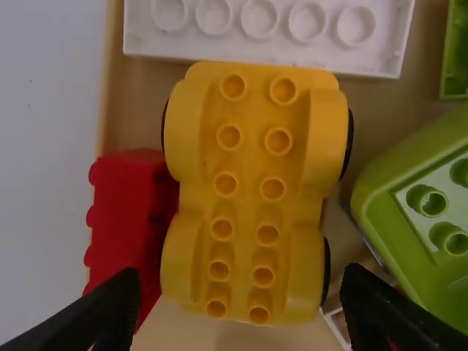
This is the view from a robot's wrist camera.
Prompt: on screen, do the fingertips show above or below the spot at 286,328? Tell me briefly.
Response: The fingertips appear above the spot at 286,328 in the image.

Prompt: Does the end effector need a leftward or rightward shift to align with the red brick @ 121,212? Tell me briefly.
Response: Left, that's it.

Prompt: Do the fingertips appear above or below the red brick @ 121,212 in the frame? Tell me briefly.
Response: The fingertips appear below the red brick @ 121,212 in the frame.

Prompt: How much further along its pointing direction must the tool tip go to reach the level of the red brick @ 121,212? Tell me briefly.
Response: Something like 1.2 cm.

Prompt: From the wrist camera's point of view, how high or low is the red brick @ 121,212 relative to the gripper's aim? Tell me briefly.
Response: 2.0 cm up relative to the gripper axis.

